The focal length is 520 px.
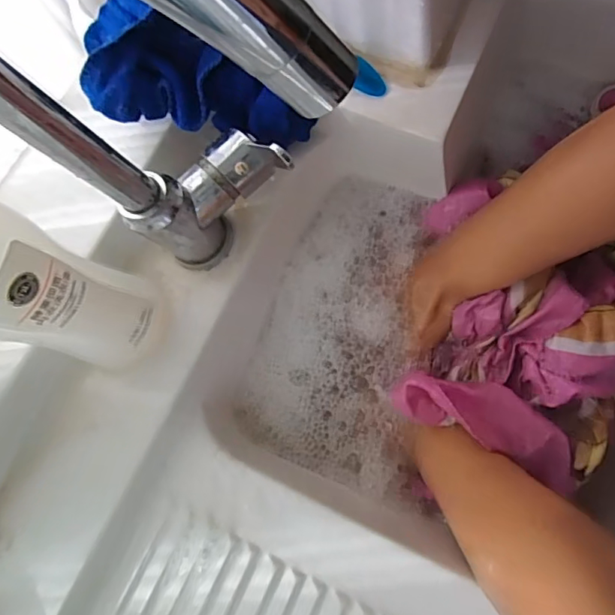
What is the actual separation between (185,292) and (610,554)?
30.8 cm

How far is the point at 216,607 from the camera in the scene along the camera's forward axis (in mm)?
360

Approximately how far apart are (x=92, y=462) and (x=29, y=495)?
4.4 cm

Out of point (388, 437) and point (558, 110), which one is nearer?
point (388, 437)

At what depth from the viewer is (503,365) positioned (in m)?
0.388

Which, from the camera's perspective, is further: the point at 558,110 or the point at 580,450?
the point at 558,110

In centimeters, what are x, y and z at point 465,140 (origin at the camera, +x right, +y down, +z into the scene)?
(15.2, -16.0, 45.6)

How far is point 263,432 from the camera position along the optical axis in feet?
1.403

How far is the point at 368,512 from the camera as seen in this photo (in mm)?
404

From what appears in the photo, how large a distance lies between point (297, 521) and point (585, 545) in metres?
0.181

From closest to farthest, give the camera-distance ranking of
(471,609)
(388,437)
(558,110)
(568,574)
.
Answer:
(568,574) < (471,609) < (388,437) < (558,110)

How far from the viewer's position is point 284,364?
1.405 feet

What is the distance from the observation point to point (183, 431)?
0.397m

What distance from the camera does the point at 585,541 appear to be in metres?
0.264

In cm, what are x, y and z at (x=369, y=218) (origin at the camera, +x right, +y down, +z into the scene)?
(5.5, -7.8, 43.0)

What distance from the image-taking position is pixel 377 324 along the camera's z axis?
39.4cm

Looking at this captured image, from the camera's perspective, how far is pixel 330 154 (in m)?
0.420

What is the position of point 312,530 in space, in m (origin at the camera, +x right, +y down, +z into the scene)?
(0.009, 0.142, 0.361)

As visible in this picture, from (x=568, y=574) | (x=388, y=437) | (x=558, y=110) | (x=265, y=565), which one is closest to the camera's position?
(x=568, y=574)

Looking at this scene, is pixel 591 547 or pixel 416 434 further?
pixel 416 434

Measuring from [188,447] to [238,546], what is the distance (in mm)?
73

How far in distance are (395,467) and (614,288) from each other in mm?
219

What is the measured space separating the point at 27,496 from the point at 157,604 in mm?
112
